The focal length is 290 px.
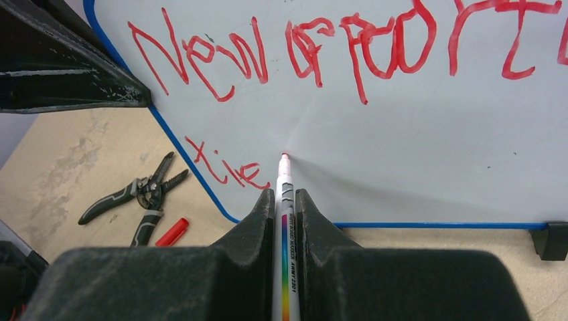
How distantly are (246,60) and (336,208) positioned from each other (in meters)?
0.130

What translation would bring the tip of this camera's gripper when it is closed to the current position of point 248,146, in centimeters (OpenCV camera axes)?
(-2.7, -3.9, 5.8)

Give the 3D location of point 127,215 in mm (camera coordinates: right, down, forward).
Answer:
(-207, 64, 369)

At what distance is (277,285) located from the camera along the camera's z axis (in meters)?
0.100

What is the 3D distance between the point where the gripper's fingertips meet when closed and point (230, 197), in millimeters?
117

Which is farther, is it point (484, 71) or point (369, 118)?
point (369, 118)

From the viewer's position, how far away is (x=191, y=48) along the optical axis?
0.164 meters

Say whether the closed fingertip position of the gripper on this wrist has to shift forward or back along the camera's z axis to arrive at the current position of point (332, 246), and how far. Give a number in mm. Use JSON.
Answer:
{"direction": "back", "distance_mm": 70}

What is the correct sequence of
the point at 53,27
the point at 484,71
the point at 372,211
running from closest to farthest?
the point at 484,71 → the point at 53,27 → the point at 372,211

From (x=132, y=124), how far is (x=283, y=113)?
34.8 cm

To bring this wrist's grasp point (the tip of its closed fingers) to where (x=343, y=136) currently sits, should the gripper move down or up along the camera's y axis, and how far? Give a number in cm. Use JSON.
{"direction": "up", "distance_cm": 4.4}

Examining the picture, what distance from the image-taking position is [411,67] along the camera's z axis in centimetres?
14.2

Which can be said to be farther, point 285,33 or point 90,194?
point 90,194

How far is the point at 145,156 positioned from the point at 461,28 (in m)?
0.388

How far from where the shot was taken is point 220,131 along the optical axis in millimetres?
203

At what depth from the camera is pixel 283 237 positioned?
117 millimetres

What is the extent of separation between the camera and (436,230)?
234 millimetres

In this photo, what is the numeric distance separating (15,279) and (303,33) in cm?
46.7

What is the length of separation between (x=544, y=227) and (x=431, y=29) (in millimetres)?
157

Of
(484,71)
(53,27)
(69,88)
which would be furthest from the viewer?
(69,88)

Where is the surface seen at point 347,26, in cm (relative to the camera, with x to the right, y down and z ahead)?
(2.8, -6.5, 13.6)

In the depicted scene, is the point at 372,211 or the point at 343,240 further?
the point at 372,211

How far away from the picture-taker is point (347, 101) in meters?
0.164

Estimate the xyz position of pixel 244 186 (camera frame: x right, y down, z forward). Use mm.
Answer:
(-36, 18, 238)

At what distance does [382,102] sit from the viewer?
6.26 inches

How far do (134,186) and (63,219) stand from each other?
0.481ft

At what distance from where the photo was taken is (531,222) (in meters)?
0.192
